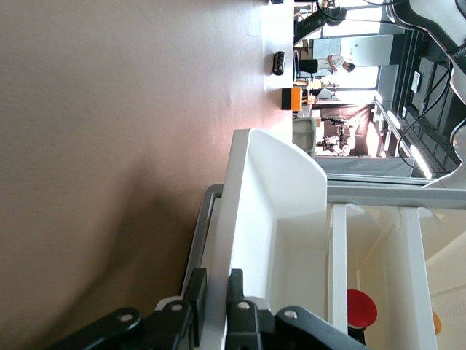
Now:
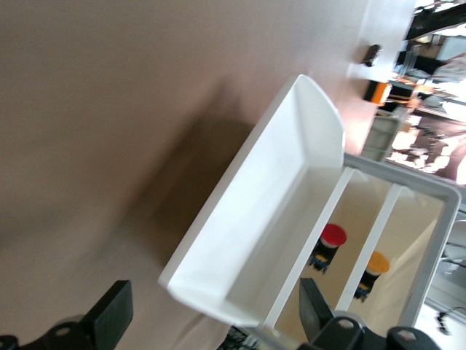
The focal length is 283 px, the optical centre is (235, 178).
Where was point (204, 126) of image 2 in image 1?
[104, 242]
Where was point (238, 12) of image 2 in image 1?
[99, 22]
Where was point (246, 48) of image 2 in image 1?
[137, 83]
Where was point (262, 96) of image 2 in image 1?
[186, 147]
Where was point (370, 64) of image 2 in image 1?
[280, 72]
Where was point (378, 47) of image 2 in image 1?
[282, 53]
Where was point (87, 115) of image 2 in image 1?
out of view
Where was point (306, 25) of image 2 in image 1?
[211, 37]
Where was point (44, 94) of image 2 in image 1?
out of view
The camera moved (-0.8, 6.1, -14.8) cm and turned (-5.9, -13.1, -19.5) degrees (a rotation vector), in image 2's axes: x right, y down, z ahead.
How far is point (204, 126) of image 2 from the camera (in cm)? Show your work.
In image 1: (104, 242)
Lens distortion: small
With the camera's turn undone = (104, 242) rotated by (5.9, 13.1, 19.5) degrees = (168, 176)
Shift in y = 176 - 126 = 50 px
Pixels from centre = 176 - 178 = -2 px
Depth = (focal length * move down - pixels from centre * move ahead) / shift = (283 * 6.1 - (-2) * (-14.8)) / 50 = (1726.3 - 29.6) / 50 = 1696.7 / 50 = 33.9 cm
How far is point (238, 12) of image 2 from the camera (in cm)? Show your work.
In image 1: (99, 22)
Lens distortion: small
With the camera's turn undone = (99, 22) rotated by (5.9, 13.1, 19.5) degrees = (228, -34)
Shift in y = -34 - 12 = -46 px
Pixels from centre = -34 - 178 = -212 px
Depth = (focal length * move down - pixels from centre * move ahead) / shift = (283 * 6.1 - (-212) * (-14.8)) / (-46) = (1726.3 - 3137.6) / (-46) = -1411.3 / (-46) = 30.7 cm
